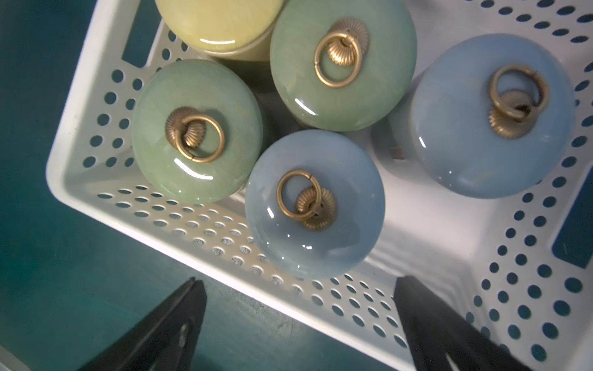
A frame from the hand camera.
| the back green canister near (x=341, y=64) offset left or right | right 2.2 centimeters |
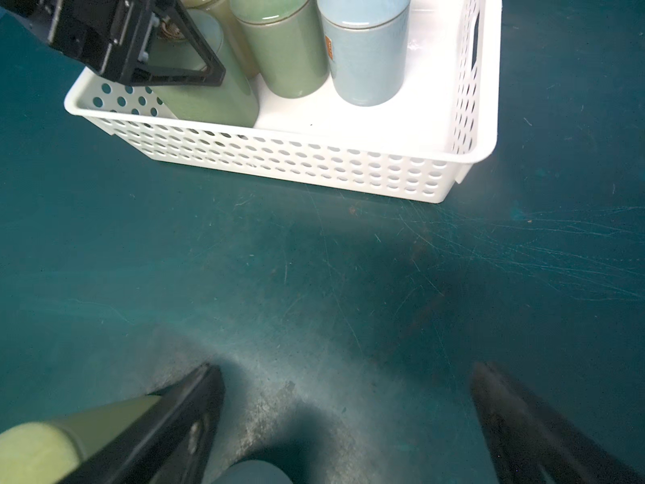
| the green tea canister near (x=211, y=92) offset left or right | left 12.0 centimeters |
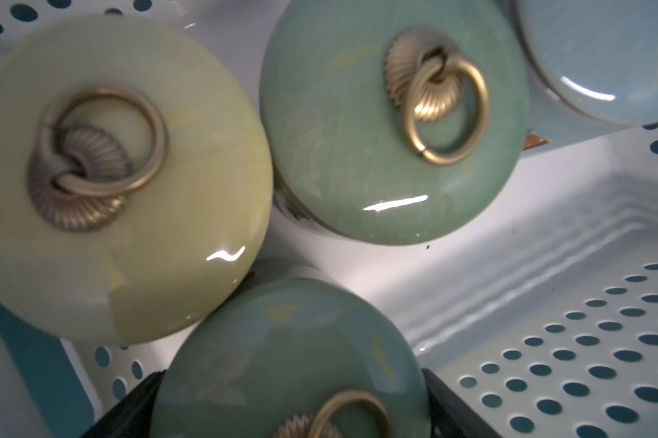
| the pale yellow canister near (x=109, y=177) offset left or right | left 3.9 centimeters |
